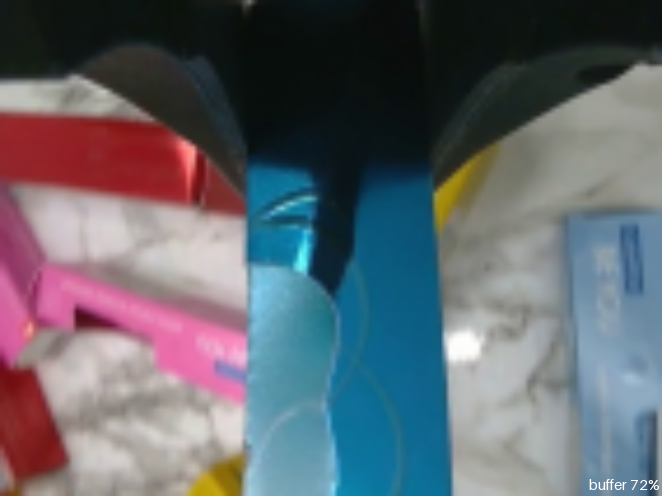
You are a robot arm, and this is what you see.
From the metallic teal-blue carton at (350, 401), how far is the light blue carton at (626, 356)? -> 13.5 cm
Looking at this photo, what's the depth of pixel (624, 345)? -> 19.7 cm
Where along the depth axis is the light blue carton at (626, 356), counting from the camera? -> 19.6 cm
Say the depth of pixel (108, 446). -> 35.3 cm
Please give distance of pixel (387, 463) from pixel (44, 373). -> 35.0 cm
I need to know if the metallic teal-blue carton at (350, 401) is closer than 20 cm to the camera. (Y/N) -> Y
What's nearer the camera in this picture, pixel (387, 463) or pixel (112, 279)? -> Pixel (387, 463)
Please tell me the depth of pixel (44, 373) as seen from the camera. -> 38.0 cm
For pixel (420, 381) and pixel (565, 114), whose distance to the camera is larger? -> Pixel (565, 114)
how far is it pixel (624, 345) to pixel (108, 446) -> 29.4 cm
